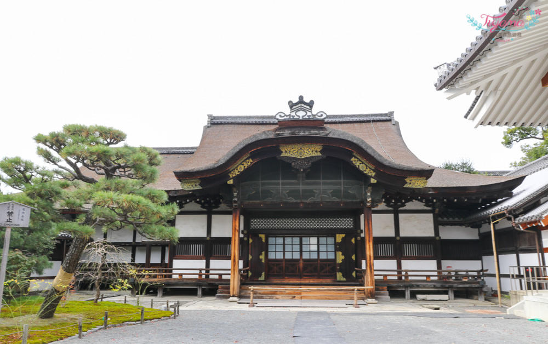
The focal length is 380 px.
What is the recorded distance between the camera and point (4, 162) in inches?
302

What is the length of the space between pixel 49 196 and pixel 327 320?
6.37 meters

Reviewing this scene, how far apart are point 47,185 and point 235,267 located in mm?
6167

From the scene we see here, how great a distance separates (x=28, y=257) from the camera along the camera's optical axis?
10.1 m

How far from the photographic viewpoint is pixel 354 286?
11742 millimetres

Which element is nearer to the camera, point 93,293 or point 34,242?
point 34,242

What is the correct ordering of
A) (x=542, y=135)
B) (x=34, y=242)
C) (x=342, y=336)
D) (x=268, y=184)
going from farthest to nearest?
(x=542, y=135) > (x=268, y=184) > (x=34, y=242) > (x=342, y=336)

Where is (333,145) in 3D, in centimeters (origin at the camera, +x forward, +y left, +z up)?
(1184, -183, 80)

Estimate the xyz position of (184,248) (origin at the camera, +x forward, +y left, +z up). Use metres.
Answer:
(14.40, 3.33, -2.86)

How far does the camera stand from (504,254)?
1272 centimetres

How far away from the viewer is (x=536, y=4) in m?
3.23

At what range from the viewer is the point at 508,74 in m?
4.42

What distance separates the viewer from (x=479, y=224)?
14047 millimetres

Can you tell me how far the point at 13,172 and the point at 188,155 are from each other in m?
11.7

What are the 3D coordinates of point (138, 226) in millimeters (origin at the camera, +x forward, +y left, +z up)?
(8562, 3017, -1213)

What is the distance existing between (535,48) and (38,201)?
8.45m

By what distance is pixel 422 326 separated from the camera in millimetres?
7863

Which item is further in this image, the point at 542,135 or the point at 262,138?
the point at 542,135

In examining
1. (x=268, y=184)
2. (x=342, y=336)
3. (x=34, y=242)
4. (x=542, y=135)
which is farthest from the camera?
(x=542, y=135)

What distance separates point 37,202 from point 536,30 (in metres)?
8.43

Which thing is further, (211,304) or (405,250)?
(405,250)

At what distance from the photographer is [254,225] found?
14453 mm

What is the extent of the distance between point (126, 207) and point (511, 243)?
11567mm
